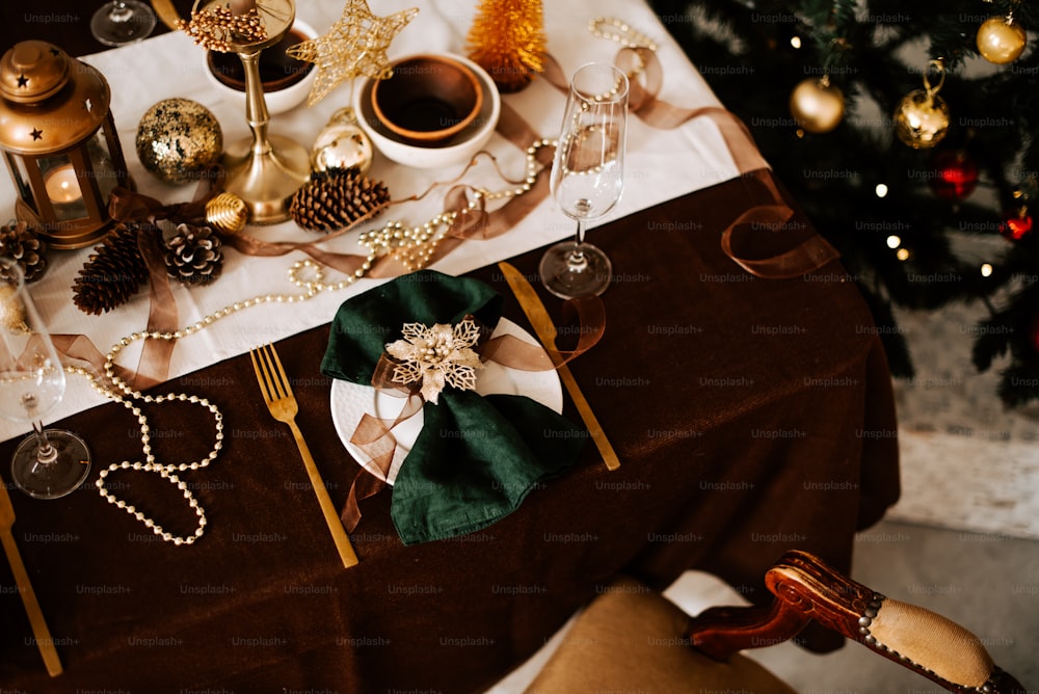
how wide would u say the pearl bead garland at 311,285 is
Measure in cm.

0.9 centimetres.

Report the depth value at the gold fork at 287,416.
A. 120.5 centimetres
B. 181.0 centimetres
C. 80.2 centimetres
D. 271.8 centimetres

A. 120.5 centimetres

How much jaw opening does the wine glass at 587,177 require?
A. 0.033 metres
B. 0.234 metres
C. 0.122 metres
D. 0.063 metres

D. 0.063 metres

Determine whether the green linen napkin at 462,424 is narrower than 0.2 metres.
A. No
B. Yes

B. Yes

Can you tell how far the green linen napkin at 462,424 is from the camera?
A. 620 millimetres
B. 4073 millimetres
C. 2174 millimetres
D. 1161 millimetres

D. 1161 millimetres

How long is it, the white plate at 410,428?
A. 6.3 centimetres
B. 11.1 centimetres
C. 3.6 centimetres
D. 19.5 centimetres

D. 19.5 centimetres

